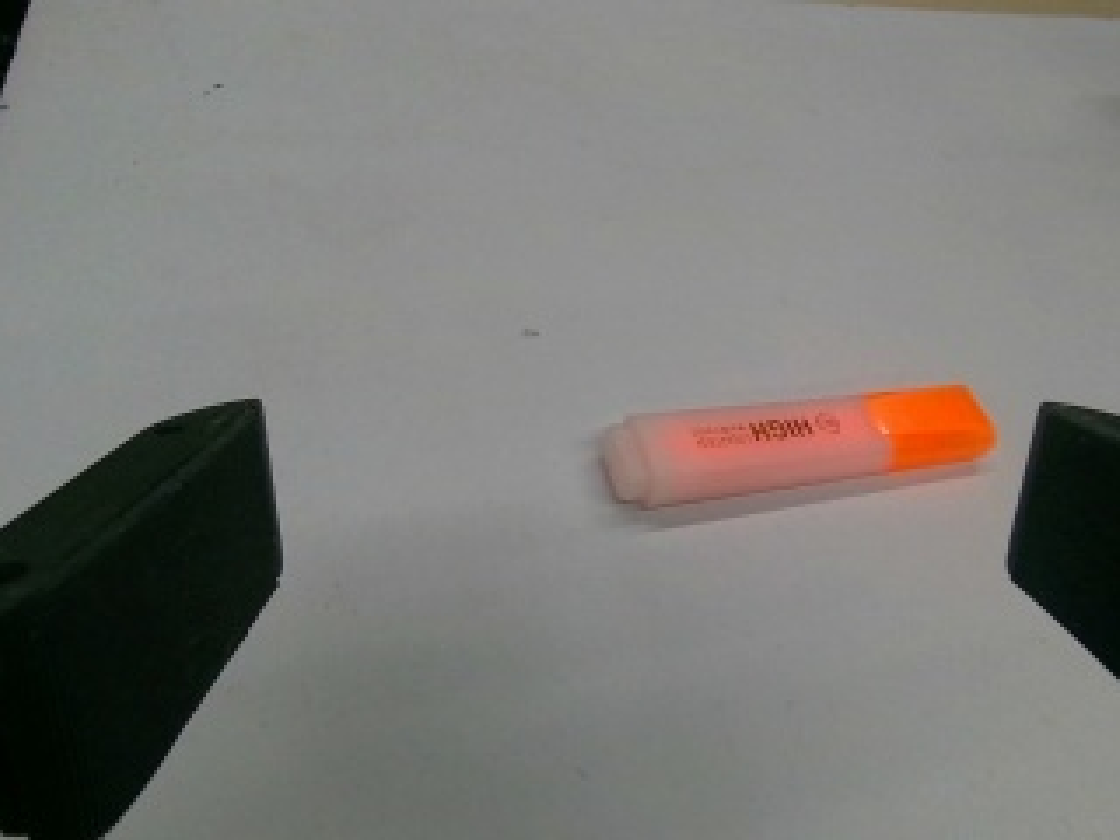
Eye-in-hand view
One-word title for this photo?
Highlighter
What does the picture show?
An orange-capped highlighter lies on a pale surface between two dark gripper fingers.
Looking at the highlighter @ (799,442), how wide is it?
0.9 in
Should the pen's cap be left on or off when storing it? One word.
On
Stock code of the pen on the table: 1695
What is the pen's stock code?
The pen's stock code is 1695.
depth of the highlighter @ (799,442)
8.2 in
